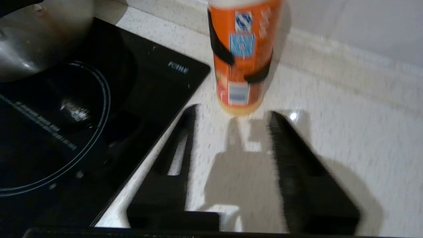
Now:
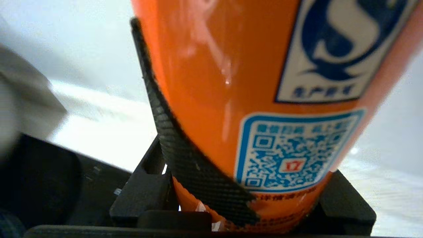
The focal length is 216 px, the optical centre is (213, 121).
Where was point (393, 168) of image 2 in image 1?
[393, 62]
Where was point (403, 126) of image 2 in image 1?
[412, 17]
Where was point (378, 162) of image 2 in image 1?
[381, 55]
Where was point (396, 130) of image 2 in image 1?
[405, 22]
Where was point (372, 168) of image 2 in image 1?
[375, 61]
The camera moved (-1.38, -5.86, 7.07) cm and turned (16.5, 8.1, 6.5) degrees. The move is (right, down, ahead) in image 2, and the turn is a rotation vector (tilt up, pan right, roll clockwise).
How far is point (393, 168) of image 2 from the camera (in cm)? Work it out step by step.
In image 1: (393, 62)
Lens distortion: small
With the camera's turn undone = (393, 62) rotated by (-16.5, -8.1, -6.5) degrees = (337, 112)
Disparity in x = 337 - 393 = -56 px
Pixels from centre = 337 - 213 = 124 px
Depth = (focal length × move right - pixels from centre × move ahead) / disparity = (216 × (-1.38) - 124 × 7.07) / (-56) = (-298.08 - 876.68) / (-56) = -1174.76 / (-56) = 21.0 cm
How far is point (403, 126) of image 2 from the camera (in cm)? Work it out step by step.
In image 1: (412, 17)
Lens distortion: small
With the camera's turn undone = (412, 17) rotated by (-16.5, -8.1, -6.5) degrees = (340, 76)
Disparity in x = 340 - 403 = -63 px
Pixels from centre = 340 - 213 = 127 px
Depth = (focal length × move right - pixels from centre × move ahead) / disparity = (216 × (-1.38) - 127 × 7.07) / (-63) = (-298.08 - 897.89) / (-63) = -1195.97 / (-63) = 19.0 cm
